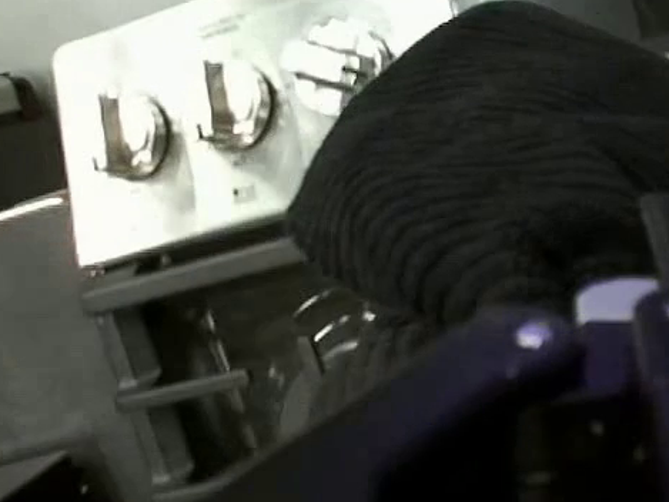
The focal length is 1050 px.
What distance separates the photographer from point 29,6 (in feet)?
5.902

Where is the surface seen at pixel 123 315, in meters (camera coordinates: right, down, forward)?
(-0.116, 0.035, 0.632)

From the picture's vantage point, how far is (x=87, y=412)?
2.532 ft

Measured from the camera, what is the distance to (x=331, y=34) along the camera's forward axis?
0.561m

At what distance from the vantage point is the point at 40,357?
78.0 centimetres

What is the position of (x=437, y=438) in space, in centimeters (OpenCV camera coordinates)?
(1.0, 1.8, 10.3)

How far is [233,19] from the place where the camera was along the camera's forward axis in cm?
59.3

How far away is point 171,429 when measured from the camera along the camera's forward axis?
64.7 centimetres

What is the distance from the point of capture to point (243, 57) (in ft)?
1.932

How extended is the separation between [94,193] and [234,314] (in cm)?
10.6

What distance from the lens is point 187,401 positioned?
646mm

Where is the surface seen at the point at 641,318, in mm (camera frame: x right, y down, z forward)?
(37, 8, 123)

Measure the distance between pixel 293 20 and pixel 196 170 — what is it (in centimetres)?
9.9

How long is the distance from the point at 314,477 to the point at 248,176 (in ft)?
1.618

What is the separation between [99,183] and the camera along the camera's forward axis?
63.2cm
